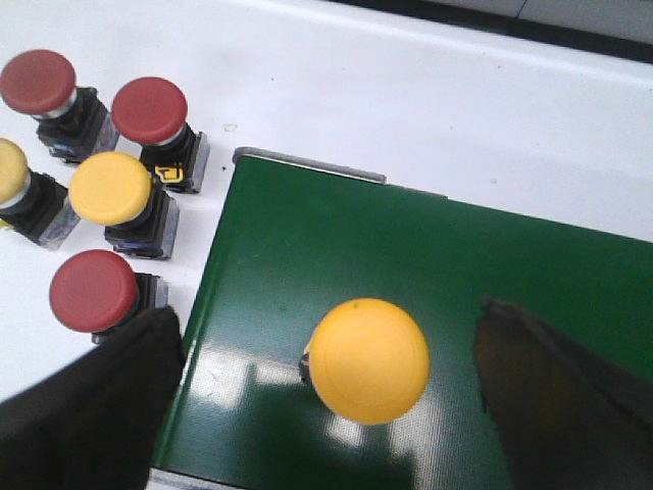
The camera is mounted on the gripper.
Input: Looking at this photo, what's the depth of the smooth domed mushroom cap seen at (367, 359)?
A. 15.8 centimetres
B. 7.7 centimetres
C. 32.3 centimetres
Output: A. 15.8 centimetres
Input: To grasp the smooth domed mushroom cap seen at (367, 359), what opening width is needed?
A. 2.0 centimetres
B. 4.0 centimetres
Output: B. 4.0 centimetres
